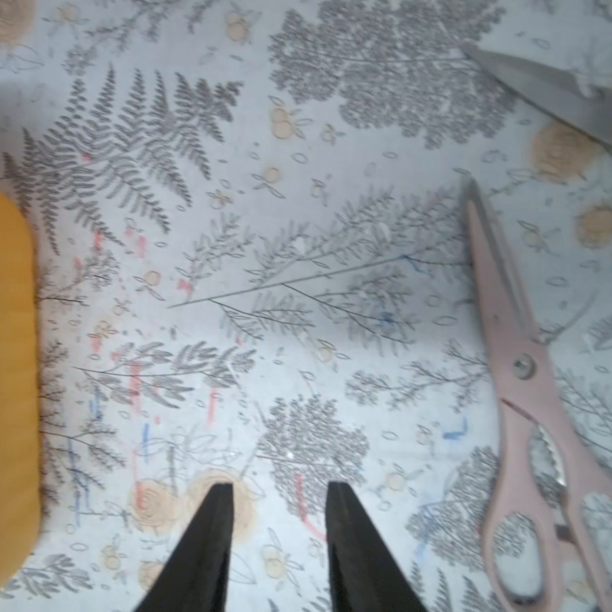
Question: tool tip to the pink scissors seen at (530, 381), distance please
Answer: ~140 millimetres.

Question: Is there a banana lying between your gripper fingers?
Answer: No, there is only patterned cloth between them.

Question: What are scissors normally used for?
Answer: Cutting things.

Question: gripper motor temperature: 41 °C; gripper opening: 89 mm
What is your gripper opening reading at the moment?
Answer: 89 mm.

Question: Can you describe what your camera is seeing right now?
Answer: I see a pale cloth printed with grey leaves and marked with coloured scribbles, with pink scissors on the right, part of a yellow-orange object on the left, a grey blade-like tip at the upper right and my dark gripper fingers at the bottom.

